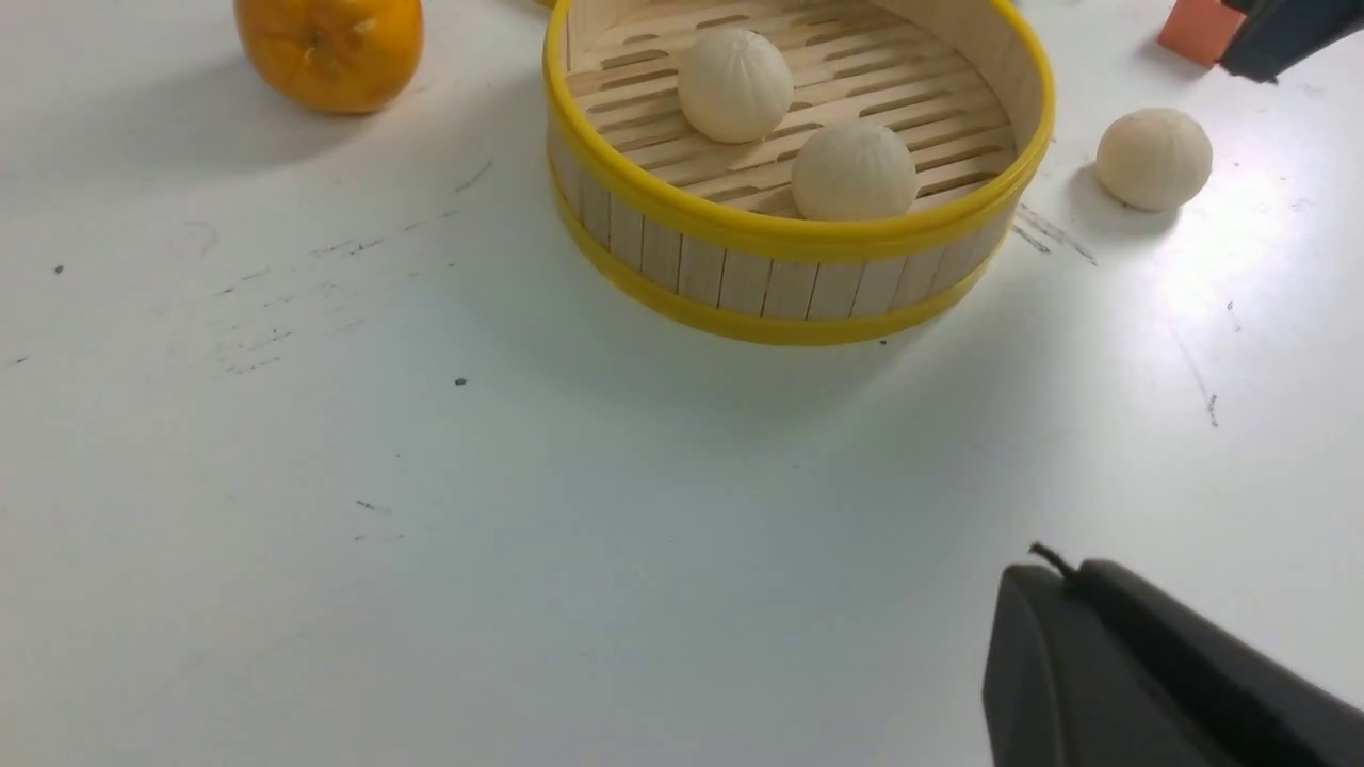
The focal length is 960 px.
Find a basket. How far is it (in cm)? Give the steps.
Pixel: (684, 222)
Edge pixels: (552, 172), (1034, 172)
Apparent size = 1034 − 552 = 482 px
Physical size ≈ 20.2 cm
Depth = focal length × physical size ÷ apparent size = 960 × 20.2 ÷ 482 = 40.2 cm
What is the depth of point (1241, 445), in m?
0.402
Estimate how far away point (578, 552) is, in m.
0.349
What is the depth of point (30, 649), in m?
0.315
